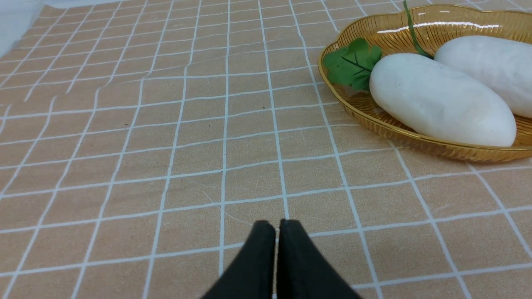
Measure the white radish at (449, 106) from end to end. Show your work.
Actual size ≈ 12.2 cm
Edge pixels: (371, 73), (516, 134)
Size in the image = √((516 − 371)² + (134 − 73)²) = 157 px
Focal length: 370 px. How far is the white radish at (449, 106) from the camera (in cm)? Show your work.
Distance = focal length × actual size ÷ size in the image = 370 × 12.2 ÷ 157 = 28.8 cm
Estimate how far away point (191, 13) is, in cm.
61.6
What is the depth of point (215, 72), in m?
0.458
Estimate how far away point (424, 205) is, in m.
0.273
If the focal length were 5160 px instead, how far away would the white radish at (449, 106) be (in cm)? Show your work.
Distance = focal length × actual size ÷ size in the image = 5160 × 12.2 ÷ 157 = 401.0 cm
